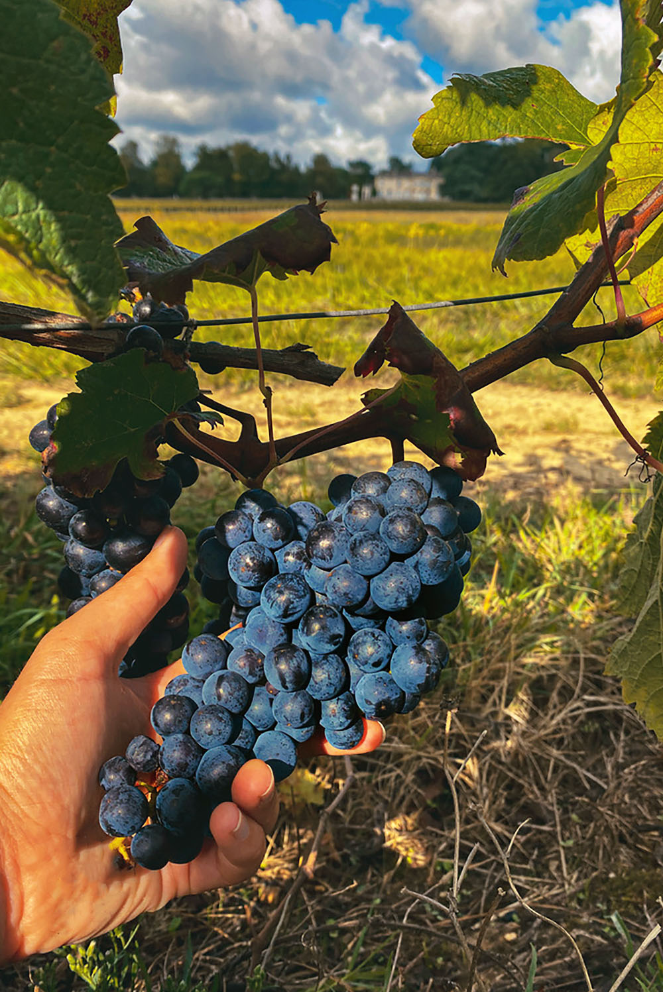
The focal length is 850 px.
The distance separating the bunch of grapes near [296, 643] and the surface at [6, 319] is roughly 15 centimeters.
When the surface at [6, 319] and the surface at [97, 254] are compared by distance to the camera, the closer is the surface at [97, 254].
The straight-line distance between the surface at [97, 254] and the surface at [386, 402] is 13 centimeters.
The bunch of grapes near [296, 643] lies at roughly 31 centimeters from the camera.
